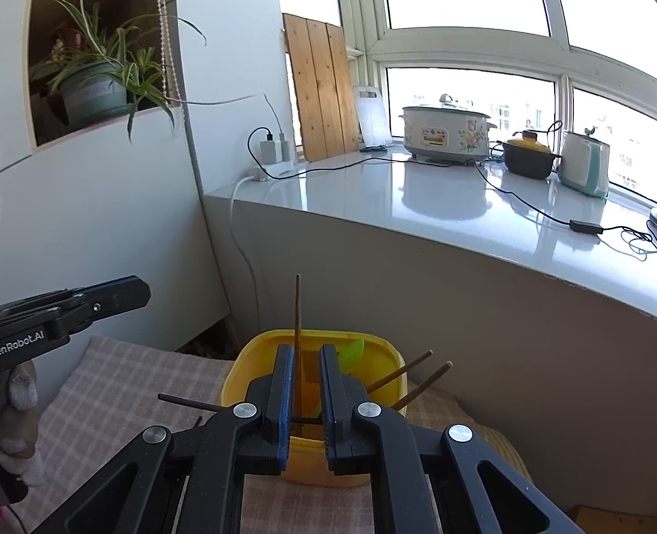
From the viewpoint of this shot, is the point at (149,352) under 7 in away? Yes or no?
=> no
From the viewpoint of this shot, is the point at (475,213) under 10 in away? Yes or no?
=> no
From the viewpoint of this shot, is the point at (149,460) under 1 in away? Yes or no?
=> no
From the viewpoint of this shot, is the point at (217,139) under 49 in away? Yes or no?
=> yes
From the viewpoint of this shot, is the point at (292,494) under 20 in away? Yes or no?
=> yes
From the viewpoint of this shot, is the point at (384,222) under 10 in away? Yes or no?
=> no
